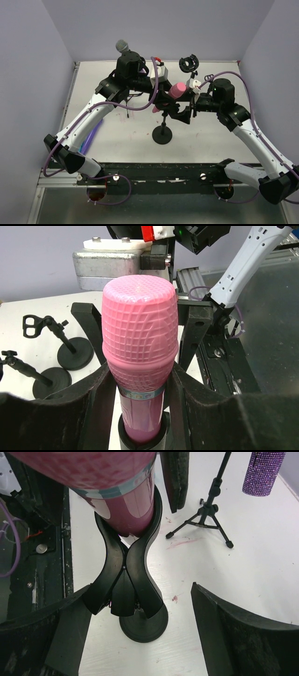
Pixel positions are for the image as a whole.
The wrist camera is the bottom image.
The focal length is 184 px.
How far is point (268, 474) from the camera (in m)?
0.229
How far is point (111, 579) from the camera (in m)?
0.124
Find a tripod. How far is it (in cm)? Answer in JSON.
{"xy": [205, 512], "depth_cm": 45.6}
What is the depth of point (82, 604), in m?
0.123
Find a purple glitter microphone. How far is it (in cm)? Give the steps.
Position in the image: (263, 473)
Edge pixels: (247, 468), (276, 476)
Span in the image = √((276 − 247)² + (476 − 468)²) = 30 px
Physical span ≈ 3.7 cm
Distance = focal length × physical span ÷ span in the image = 184 × 3.7 ÷ 30 = 22.7 cm
